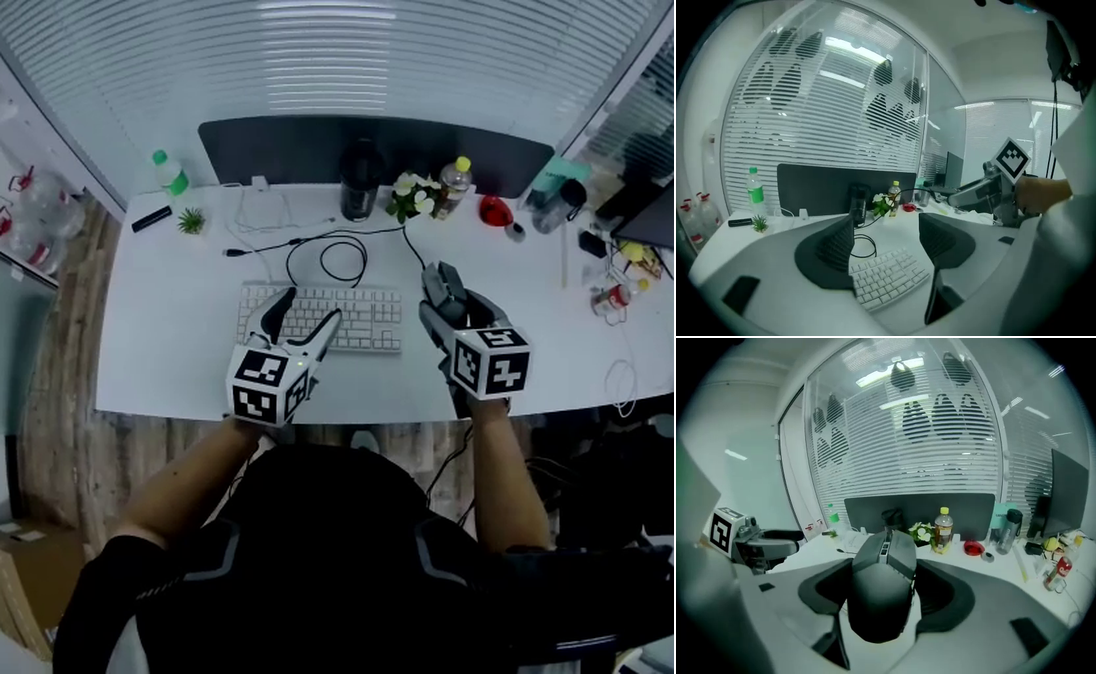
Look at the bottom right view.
- what depth is the dark grey computer mouse @ x=880, y=590 at
- 0.065 metres from the camera.
- For this image, determine the depth of pixel x=872, y=431.
- Roughly 0.470 metres from the viewpoint.
- how far away is pixel x=928, y=500 from the camera in this shot
- Close to 0.408 metres.
- Need depth of pixel x=879, y=419 from the camera.
- I'd say 0.433 metres.
- So how much further back is pixel x=843, y=530 than pixel x=898, y=590, then?
- 0.659 metres farther.
- Say which is more distant from the camera: pixel x=903, y=512 or pixel x=843, y=530.
- Pixel x=843, y=530 is further.
- Please determine how far apart pixel x=843, y=530 and the dark grey computer mouse @ x=880, y=590 are.
- I'd say 0.743 metres.
- Pixel x=903, y=512 is how far from pixel x=879, y=419?
- It's about 0.530 metres.
